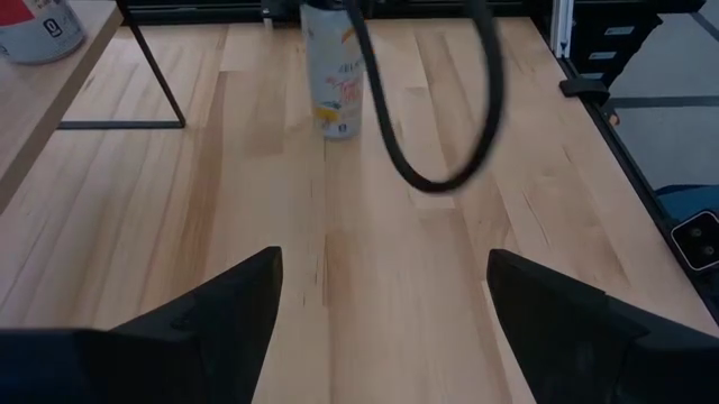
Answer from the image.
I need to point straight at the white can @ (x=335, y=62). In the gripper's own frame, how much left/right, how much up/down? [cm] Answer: left 3.5 centimeters / up 6.5 centimeters
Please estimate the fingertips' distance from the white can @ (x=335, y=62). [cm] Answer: 26.4 centimeters
